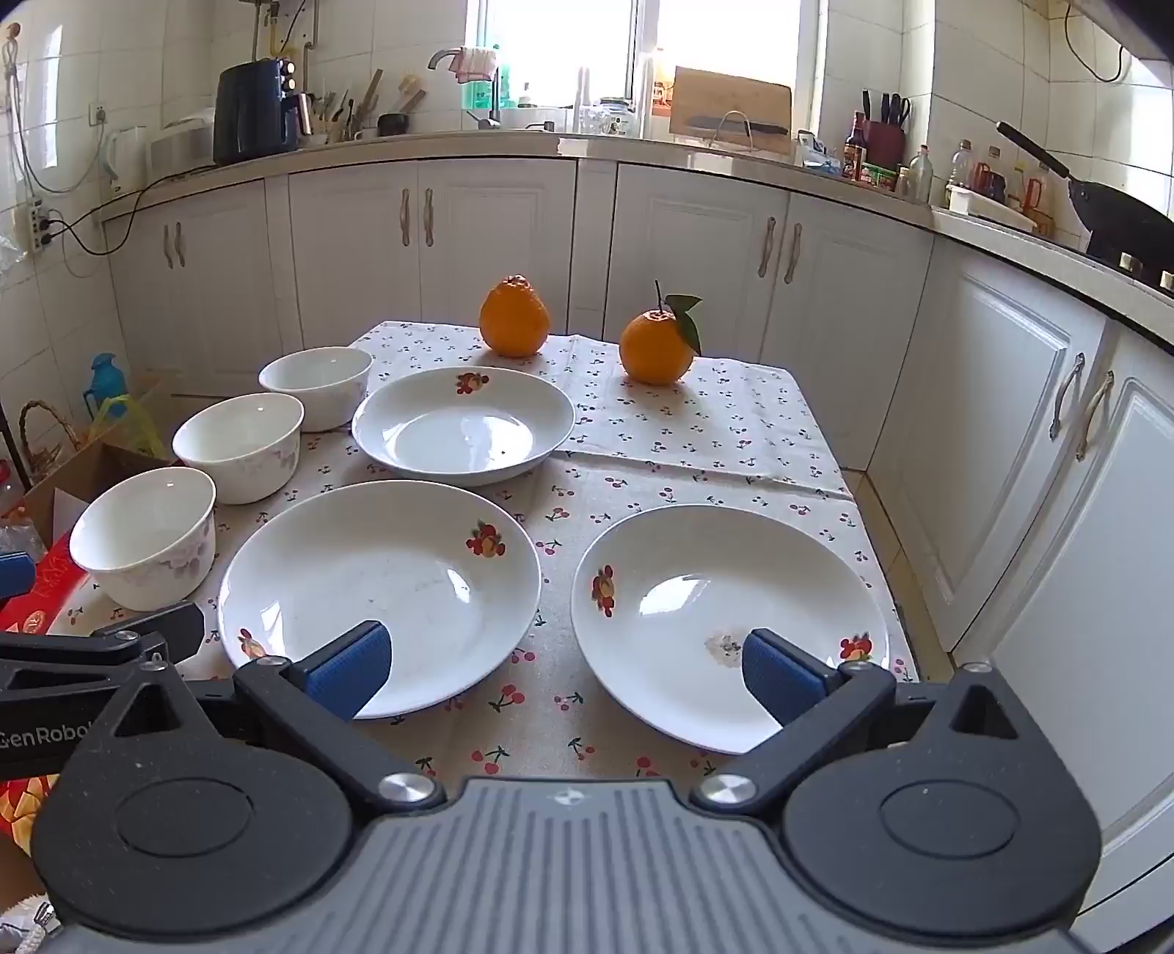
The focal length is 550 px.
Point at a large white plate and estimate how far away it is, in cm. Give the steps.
Pixel: (467, 425)
Endpoints: (354, 417), (569, 434)
Size in pixels = √((569 - 354)² + (434 - 417)²) = 216 px
Physical size ≈ 18.0 cm
Distance from the camera = focal length · physical size / size in pixels = 550 · 18.0 / 216 = 45.8 cm
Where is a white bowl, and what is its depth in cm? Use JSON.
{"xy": [144, 541], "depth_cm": 29.6}
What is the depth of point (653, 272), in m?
1.155
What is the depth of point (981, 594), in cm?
75.9
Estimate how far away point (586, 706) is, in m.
0.262
